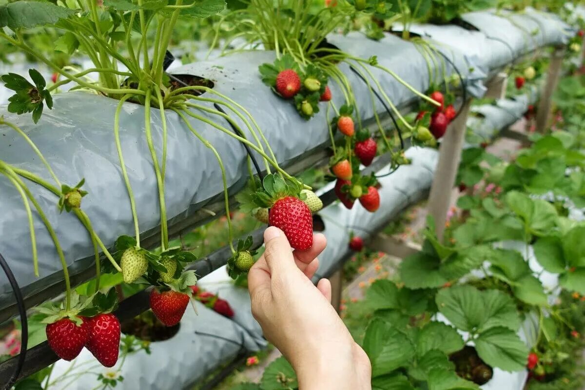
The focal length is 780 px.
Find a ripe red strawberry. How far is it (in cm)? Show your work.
Location: (104, 339)
Edge pixels: (103, 314), (106, 366)
Span in pixels = sqrt((106 - 103)^2 + (366 - 314)^2) = 52 px
Actual span: about 4.4 cm
Distance = focal length * actual span / span in pixels = 780 * 4.4 / 52 = 66.0 cm
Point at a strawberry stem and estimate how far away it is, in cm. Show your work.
Location: (156, 172)
Edge pixels: (146, 90), (165, 249)
Span in pixels = sqrt((165 - 146)^2 + (249 - 90)^2) = 160 px
Actual span: about 14.1 cm
Distance = focal length * actual span / span in pixels = 780 * 14.1 / 160 = 68.7 cm
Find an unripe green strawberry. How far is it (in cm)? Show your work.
Location: (132, 264)
Edge pixels: (130, 282), (135, 248)
Span in pixels = sqrt((135 - 130)^2 + (282 - 248)^2) = 34 px
Actual span: about 2.8 cm
Distance = focal length * actual span / span in pixels = 780 * 2.8 / 34 = 64.2 cm
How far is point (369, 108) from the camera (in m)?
0.958
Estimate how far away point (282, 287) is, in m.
0.662
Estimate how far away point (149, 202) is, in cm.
68.2
